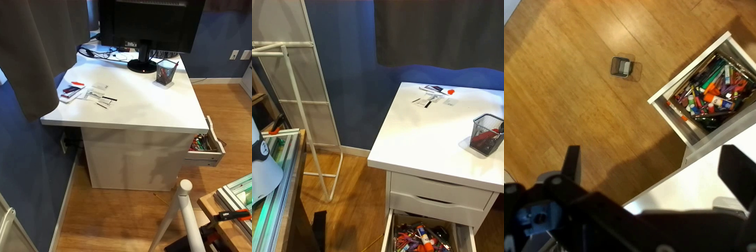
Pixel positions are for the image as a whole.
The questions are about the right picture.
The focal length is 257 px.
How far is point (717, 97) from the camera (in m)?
0.868
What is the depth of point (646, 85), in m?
1.373
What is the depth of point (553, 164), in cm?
170.9
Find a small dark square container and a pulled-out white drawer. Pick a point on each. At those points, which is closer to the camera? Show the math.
Small dark square container: at (615, 66), depth ≈ 136.5 cm
Pulled-out white drawer: at (690, 67), depth ≈ 84.2 cm
Comparison: 84.2 < 136.5
Answer: pulled-out white drawer
